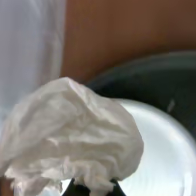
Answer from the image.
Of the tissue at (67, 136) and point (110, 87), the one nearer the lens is the tissue at (67, 136).
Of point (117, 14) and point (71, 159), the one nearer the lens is point (71, 159).
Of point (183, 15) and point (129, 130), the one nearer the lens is point (129, 130).
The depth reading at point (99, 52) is 8.3 inches.
